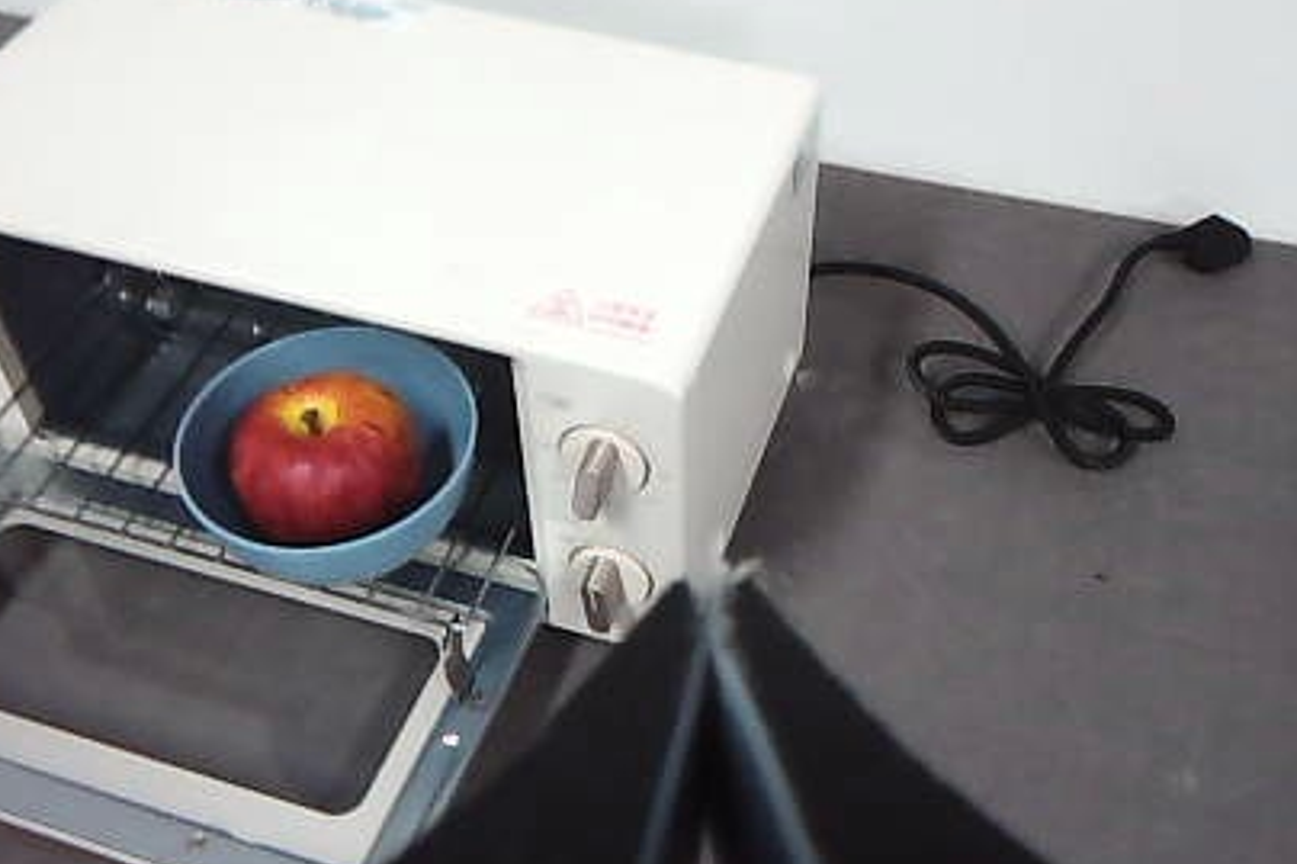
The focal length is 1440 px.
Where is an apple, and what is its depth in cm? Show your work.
Location: (329, 457)
Edge pixels: (231, 490), (414, 429)
Span in the image = sqrt((414 - 231)^2 + (490 - 429)^2) = 193 px
Physical span ≈ 7.4 cm
Distance = focal length * physical span / span in the image = 1440 * 7.4 / 193 = 55.2 cm
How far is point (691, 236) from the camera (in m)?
0.57
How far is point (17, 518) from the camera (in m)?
0.71
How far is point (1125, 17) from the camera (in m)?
0.82
